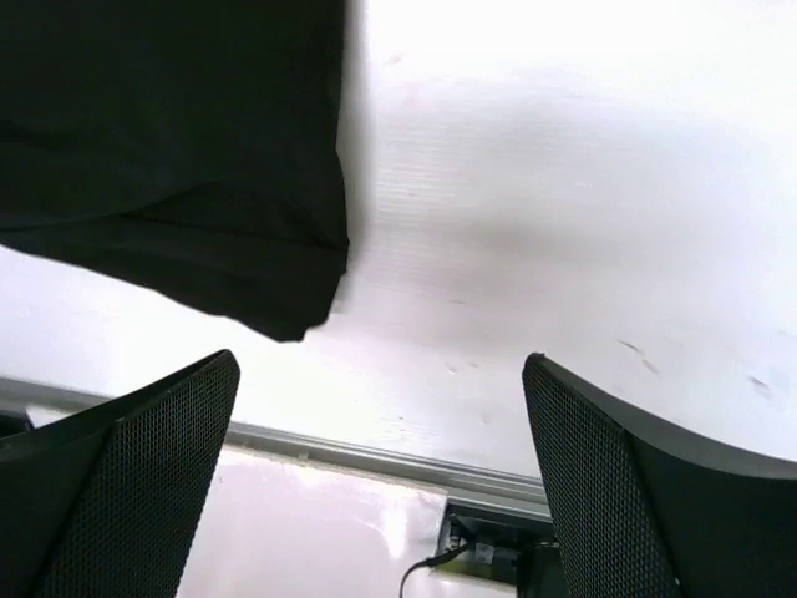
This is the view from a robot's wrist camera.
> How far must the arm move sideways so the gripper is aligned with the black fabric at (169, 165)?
Estimate: 13.2 cm to the left.
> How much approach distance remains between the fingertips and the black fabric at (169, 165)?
Estimated 16.7 cm.
